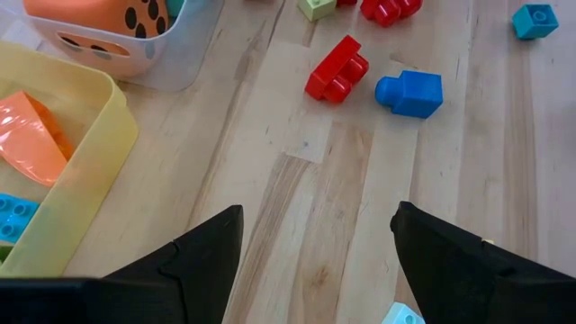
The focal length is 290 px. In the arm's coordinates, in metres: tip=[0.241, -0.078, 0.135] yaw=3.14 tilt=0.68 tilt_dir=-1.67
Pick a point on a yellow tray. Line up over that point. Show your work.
Yellow tray: at (85, 170)
Spot straight below the gripper: (289, 242)
Gap right in the picture ~ -0.156 m
Gap up in the picture ~ 0.048 m
Picture right, in the arm's axes = (cos(yaw), sin(yaw)) = (cos(3.14), sin(3.14)) = (-1.000, 0.002)
Picture up, in the arm's axes = (-sin(yaw), cos(yaw)) = (-0.002, -1.000)
Move = gap right * picture right + gap up * picture up = -0.156 * (-1.000, 0.002) + 0.048 * (-0.002, -1.000) = (0.156, -0.048) m
Goal = tip + move = (0.241, -0.078) + (0.156, -0.048) = (0.397, -0.126) m
Distance to move = sqrt(0.156**2 + (-0.048)**2) = 0.163 m
Lined up already (within 0.02 m)? 0.163 >= 0.02, so no
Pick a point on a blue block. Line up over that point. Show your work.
Blue block: at (410, 92)
Spot straight below the gripper: (289, 242)
Gap right in the picture ~ 0.112 m
Gap up in the picture ~ 0.134 m
Picture right, in the arm's axes = (cos(yaw), sin(yaw)) = (cos(3.14), sin(3.14)) = (-1.000, 0.002)
Picture up, in the arm's axes = (-sin(yaw), cos(yaw)) = (-0.002, -1.000)
Move = gap right * picture right + gap up * picture up = 0.112 * (-1.000, 0.002) + 0.134 * (-0.002, -1.000) = (-0.112, -0.134) m
Goal = tip + move = (0.241, -0.078) + (-0.112, -0.134) = (0.129, -0.212) m
Distance to move = sqrt((-0.112)**2 + (-0.134)**2) = 0.175 m
Lined up already (within 0.02 m)? 0.175 >= 0.02, so no
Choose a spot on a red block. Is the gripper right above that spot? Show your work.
Red block: at (337, 69)
Spot straight below the gripper: (289, 242)
Gap right in the picture ~ 0.044 m
Gap up in the picture ~ 0.157 m
Picture right, in the arm's axes = (cos(yaw), sin(yaw)) = (cos(3.14), sin(3.14)) = (-1.000, 0.002)
Picture up, in the arm's axes = (-sin(yaw), cos(yaw)) = (-0.002, -1.000)
Move = gap right * picture right + gap up * picture up = 0.044 * (-1.000, 0.002) + 0.157 * (-0.002, -1.000) = (-0.044, -0.157) m
Goal = tip + move = (0.241, -0.078) + (-0.044, -0.157) = (0.197, -0.235) m
Distance to move = sqrt((-0.044)**2 + (-0.157)**2) = 0.163 m
Lined up (within 0.02 m)? 0.163 >= 0.02, so no
